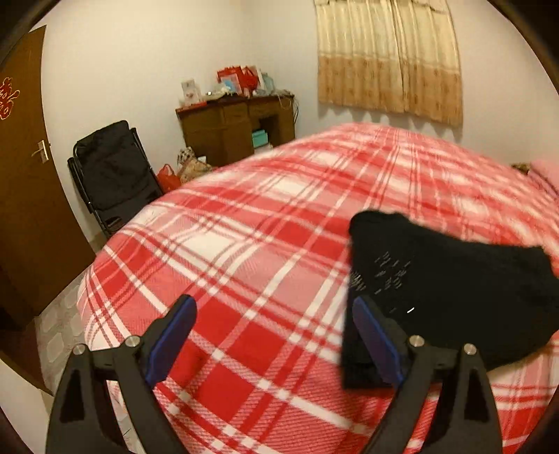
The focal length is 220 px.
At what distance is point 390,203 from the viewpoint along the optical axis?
293 millimetres

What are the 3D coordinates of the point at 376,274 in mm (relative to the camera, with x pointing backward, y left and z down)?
(-159, -84, 30)

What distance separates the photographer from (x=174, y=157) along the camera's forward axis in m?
1.737

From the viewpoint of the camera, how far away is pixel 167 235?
0.227 metres

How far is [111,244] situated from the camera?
0.816 ft

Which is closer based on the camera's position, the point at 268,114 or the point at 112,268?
the point at 112,268

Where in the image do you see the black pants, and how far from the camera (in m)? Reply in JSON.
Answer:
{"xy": [454, 286], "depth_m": 0.134}

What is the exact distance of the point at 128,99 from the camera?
3.847 feet

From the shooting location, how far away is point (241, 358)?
0.129 meters

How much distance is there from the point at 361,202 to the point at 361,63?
2.096 metres

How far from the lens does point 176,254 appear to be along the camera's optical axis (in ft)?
0.663

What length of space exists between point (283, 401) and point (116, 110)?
1.993 m

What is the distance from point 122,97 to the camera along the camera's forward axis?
44.32 inches

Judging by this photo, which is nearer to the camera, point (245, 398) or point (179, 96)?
point (245, 398)

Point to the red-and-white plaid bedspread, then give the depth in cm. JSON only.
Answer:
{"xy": [251, 244], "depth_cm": 21.3}

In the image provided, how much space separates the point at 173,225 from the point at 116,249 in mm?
95

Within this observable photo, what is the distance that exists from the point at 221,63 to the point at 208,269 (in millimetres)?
2479

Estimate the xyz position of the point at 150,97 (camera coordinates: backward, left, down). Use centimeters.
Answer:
(-131.8, 105.4, -120.9)

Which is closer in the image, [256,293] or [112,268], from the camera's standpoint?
[256,293]

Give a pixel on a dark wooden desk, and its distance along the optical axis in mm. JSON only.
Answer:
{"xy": [237, 129], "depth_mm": 1572}
